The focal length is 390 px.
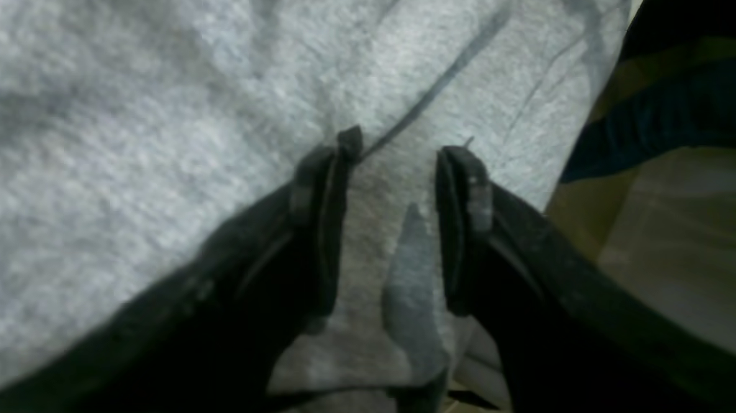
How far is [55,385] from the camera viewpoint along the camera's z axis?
51 millimetres

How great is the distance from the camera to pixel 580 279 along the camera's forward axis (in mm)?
62

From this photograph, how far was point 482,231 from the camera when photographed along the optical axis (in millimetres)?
75

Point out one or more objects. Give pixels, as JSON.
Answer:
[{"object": "floor", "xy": [718, 227]}]

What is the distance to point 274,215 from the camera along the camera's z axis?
3.27 inches
